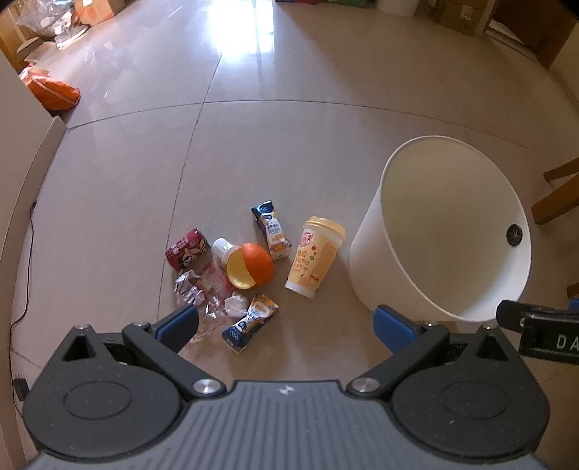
In real life, the yellow cup @ (314, 258) is about 14 centimeters long.
The yellow cup @ (314, 258) is approximately 7 centimeters in width.
The segment joining the red can @ (187, 249) and the yellow cup @ (314, 258) has a length of 24 centimeters.
